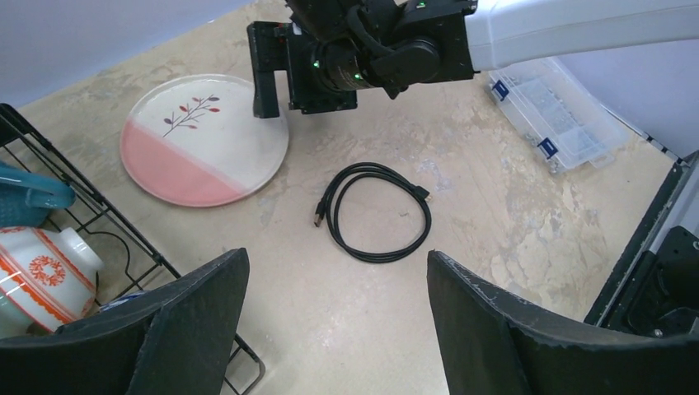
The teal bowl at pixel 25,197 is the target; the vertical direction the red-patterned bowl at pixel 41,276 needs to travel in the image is up.
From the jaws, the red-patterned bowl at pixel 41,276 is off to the left as seen in the photo.
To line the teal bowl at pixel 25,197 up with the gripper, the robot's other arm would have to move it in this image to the right.
